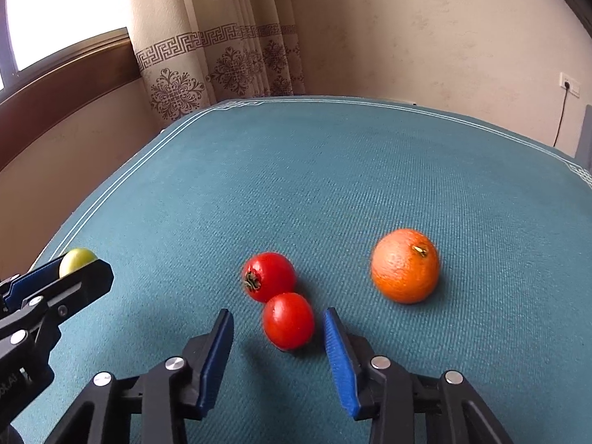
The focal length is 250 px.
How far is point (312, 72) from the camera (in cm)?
109.0
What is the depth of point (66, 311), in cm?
8.0
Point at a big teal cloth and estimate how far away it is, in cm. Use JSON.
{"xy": [311, 180], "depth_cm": 20.7}
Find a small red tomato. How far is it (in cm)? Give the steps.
Position in the image: (267, 274)
Edges: (243, 286), (291, 265)
Size in the image = sqrt((291 - 243)^2 + (286 - 265)^2) = 52 px
Actual size ≈ 2.7 cm
Distance from the camera = focal length * actual size / size in the image = 250 * 2.7 / 52 = 13.0 cm
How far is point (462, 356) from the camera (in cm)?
9.9
